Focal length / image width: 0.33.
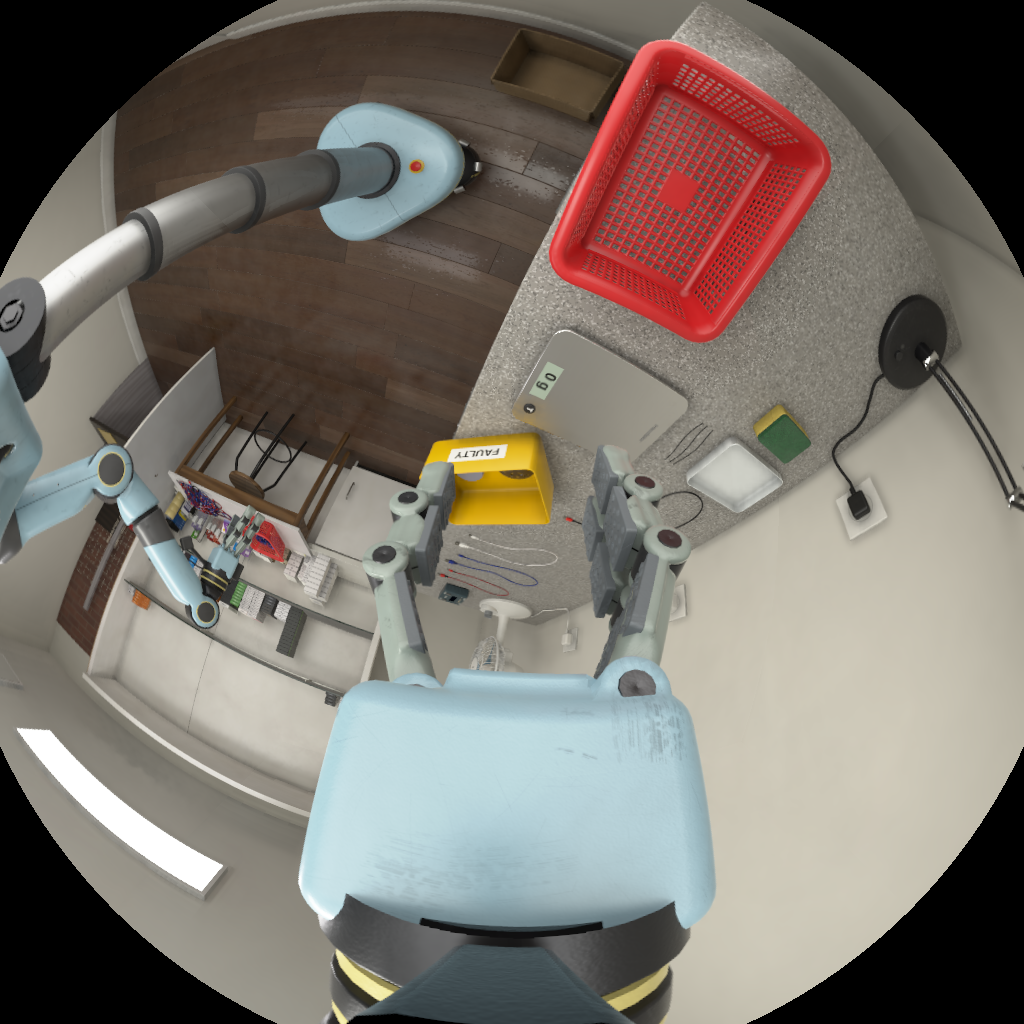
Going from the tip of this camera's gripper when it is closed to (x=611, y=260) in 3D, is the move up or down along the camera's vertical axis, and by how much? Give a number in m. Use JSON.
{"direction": "up", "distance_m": 0.269}

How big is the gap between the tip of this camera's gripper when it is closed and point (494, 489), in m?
0.541

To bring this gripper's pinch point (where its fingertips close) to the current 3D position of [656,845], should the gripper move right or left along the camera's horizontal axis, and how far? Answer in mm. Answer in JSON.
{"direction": "right", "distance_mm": 17}

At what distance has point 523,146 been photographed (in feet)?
2.086

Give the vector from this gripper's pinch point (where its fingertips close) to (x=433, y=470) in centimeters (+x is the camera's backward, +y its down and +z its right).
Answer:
(0.8, -0.9, -3.7)

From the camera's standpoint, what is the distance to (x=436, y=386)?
62.19 inches

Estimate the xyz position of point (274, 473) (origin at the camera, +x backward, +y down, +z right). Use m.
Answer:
(-2.013, -0.276, -1.703)

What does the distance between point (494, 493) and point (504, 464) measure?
177 mm

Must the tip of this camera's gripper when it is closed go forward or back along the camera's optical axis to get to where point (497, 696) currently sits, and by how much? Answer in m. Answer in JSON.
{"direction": "back", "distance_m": 0.092}

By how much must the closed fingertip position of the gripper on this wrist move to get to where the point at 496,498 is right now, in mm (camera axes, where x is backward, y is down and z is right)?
(-528, -18, -35)

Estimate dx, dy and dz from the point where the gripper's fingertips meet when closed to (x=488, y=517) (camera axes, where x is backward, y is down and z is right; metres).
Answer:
(-0.505, 0.019, -0.050)

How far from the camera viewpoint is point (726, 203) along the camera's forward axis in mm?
198

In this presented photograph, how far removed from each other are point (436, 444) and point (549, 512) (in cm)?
23.5

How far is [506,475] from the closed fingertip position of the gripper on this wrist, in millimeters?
494

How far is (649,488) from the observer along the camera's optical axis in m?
0.110

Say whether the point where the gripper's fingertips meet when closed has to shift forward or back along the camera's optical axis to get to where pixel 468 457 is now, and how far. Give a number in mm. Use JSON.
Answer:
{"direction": "forward", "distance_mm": 396}

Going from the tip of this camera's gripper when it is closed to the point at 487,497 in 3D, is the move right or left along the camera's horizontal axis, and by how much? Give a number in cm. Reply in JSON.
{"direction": "left", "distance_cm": 5.4}

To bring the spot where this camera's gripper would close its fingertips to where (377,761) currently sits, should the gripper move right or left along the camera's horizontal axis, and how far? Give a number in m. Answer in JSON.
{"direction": "left", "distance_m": 0.025}

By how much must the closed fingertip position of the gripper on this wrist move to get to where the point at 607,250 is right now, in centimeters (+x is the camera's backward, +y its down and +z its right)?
(-14.1, -28.0, 10.1)

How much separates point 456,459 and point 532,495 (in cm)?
17.8
